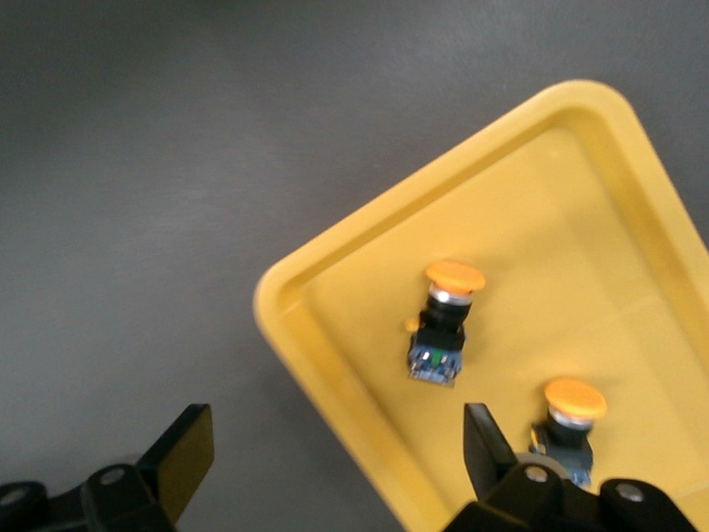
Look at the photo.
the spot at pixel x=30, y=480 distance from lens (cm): 40.7
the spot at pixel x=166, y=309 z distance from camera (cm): 34.2
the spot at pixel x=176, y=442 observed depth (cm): 12.4
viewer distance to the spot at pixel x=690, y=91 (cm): 25.7
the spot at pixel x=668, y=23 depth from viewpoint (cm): 25.1
